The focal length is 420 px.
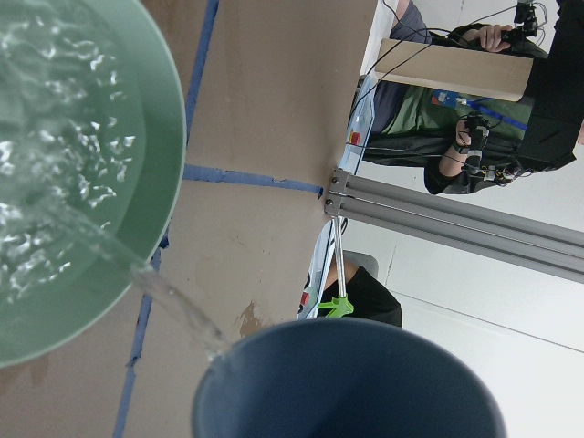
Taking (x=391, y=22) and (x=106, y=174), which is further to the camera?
(x=391, y=22)

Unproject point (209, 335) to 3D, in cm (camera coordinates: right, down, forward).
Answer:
(-7.0, 9.9, 35.3)

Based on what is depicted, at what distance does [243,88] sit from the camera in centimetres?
30.3

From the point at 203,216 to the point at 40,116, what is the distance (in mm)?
154

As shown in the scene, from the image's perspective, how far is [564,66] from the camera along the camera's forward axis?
42.09 inches

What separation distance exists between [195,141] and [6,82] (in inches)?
5.20

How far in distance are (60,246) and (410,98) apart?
1442 mm

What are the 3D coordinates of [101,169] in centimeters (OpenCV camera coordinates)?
(-8.0, -2.0, 17.6)

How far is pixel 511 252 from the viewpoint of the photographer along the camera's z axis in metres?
0.541

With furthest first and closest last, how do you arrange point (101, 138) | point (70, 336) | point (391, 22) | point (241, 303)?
point (391, 22) → point (241, 303) → point (101, 138) → point (70, 336)

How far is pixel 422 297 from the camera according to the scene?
2.492m

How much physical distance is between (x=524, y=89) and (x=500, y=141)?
0.387 m

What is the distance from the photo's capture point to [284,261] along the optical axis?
0.512m

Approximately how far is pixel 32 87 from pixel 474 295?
2.567 m

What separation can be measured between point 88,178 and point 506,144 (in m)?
1.514

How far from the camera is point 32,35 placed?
0.473ft

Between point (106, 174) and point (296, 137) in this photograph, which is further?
point (296, 137)

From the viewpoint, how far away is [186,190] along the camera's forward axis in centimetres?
27.0

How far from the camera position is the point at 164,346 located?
296mm

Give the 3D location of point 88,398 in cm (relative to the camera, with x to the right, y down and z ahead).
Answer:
(-11.3, 10.0, 23.3)

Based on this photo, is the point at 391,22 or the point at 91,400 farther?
the point at 391,22

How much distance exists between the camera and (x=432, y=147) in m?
1.563

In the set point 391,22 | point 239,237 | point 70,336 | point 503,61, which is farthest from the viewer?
point 391,22
